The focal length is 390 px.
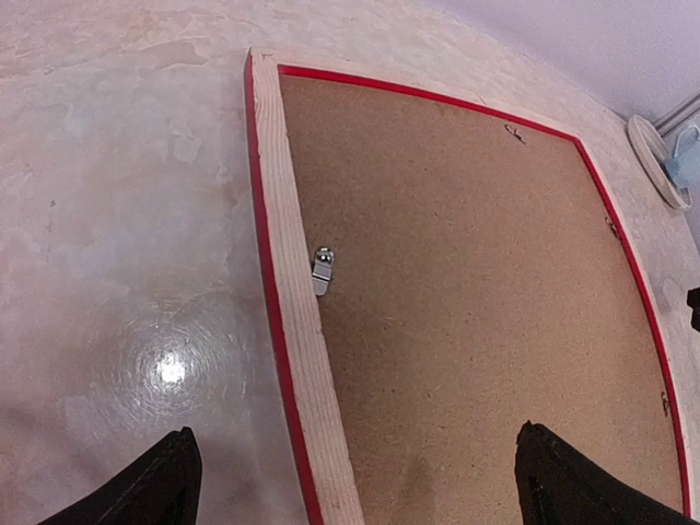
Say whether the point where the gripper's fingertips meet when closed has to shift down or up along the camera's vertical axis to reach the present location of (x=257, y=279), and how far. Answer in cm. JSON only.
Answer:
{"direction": "up", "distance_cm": 4.4}

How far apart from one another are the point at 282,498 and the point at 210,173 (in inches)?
5.82

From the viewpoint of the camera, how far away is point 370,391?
0.152 m

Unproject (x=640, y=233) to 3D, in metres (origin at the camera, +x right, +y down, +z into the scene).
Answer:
(0.334, -0.034, 0.359)

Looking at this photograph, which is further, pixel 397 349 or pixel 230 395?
pixel 397 349

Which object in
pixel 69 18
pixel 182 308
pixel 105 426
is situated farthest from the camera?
pixel 69 18

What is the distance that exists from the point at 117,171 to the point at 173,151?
3.0 centimetres

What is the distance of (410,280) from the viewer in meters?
0.182

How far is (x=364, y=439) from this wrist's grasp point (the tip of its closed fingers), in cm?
5.1

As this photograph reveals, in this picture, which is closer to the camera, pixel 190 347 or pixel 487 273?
pixel 190 347

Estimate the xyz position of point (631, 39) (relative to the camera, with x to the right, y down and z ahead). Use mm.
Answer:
(433, -344, 414)

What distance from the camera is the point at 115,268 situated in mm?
139

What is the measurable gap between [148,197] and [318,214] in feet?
0.261

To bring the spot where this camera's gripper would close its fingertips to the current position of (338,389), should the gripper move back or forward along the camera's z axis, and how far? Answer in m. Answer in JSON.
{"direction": "forward", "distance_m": 0.052}

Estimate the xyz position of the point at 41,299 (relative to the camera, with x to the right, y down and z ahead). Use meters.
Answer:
(-0.125, 0.014, 0.120)

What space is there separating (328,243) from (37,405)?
5.58 inches

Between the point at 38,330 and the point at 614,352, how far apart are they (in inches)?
13.26

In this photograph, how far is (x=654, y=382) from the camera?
0.246 metres

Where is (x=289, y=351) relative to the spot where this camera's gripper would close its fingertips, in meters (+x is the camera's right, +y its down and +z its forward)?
(-0.024, -0.019, 0.042)

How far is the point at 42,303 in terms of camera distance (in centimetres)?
12.0

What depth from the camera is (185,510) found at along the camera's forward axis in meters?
0.082

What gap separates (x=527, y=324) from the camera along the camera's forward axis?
7.97 inches

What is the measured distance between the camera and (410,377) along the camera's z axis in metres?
0.161

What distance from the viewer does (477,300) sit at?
194 mm

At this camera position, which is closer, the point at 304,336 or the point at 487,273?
the point at 304,336

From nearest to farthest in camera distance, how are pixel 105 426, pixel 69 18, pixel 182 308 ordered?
pixel 105 426
pixel 182 308
pixel 69 18

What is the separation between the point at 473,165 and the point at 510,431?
0.164m
